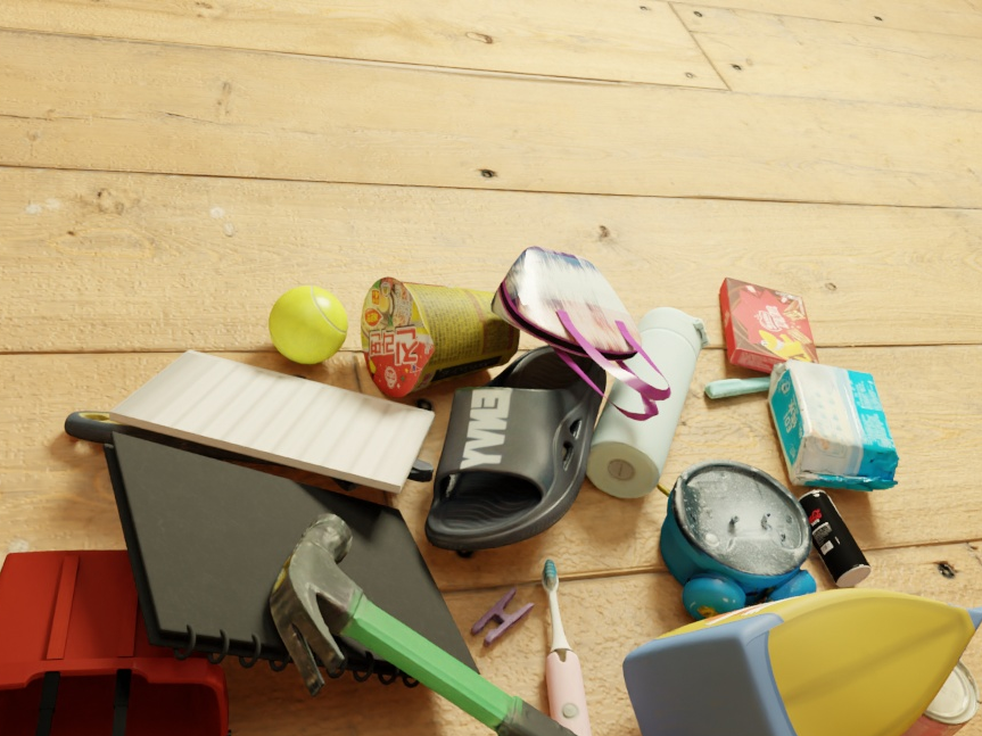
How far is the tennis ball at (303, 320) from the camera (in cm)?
87.5
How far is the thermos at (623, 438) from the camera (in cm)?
92.1
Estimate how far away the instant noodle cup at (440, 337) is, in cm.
89.8
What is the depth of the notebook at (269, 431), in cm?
79.5
